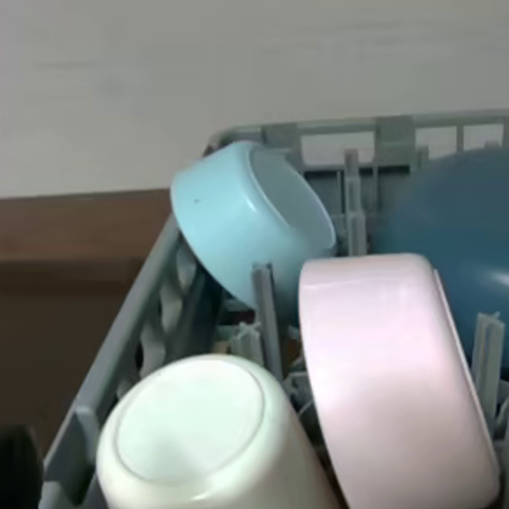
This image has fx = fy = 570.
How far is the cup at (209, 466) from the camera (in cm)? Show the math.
Actual span ≈ 6.4 cm
Edge pixels: (97, 466), (319, 466)
Span in the image = 319 - 97 = 222 px
Distance = focal length · actual span / span in the image = 570 · 6.4 / 222 = 16.4 cm
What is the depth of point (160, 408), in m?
0.17
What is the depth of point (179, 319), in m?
0.31
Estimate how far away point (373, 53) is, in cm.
55.1
